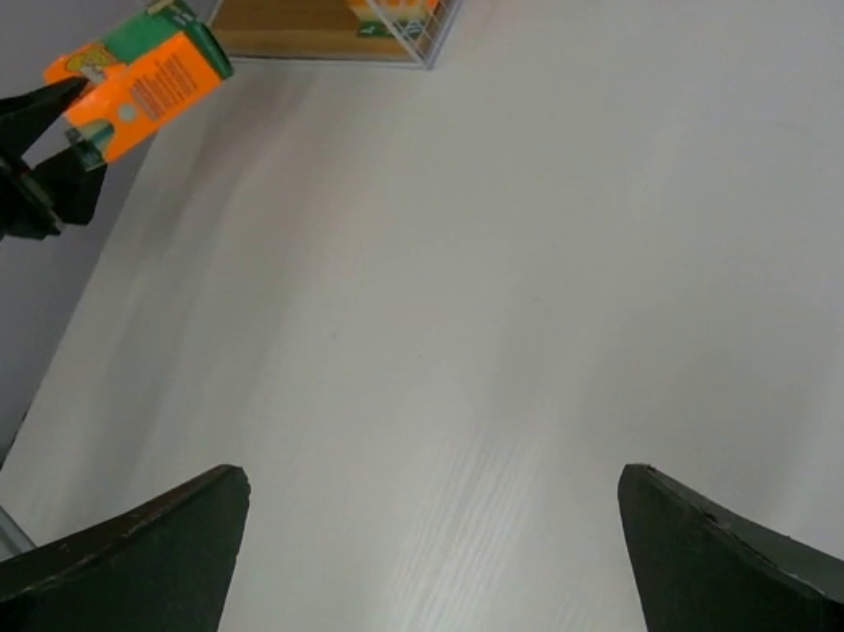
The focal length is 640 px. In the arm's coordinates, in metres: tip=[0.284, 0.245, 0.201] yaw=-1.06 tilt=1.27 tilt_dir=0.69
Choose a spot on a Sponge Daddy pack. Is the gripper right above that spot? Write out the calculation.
Sponge Daddy pack: pixel (158, 62)
Going straight down, the gripper lands at: (636, 549)
Error right in the image ~ -0.265 m
Error up in the image ~ 0.332 m
Image right, in the arm's axes = (cos(yaw), sin(yaw)) = (cos(-1.06), sin(-1.06)) = (0.489, -0.872)
Image up, in the arm's axes = (-sin(yaw), cos(yaw)) = (0.872, 0.489)
Move = error right * image right + error up * image up = -0.265 * (0.489, -0.872) + 0.332 * (0.872, 0.489) = (0.160, 0.393) m
New position = tip + move = (0.284, 0.245) + (0.160, 0.393) = (0.444, 0.638) m
Length of the move = sqrt(0.160**2 + 0.393**2) = 0.424 m
Lined up (within 0.02 m)? 0.424 >= 0.02, so no
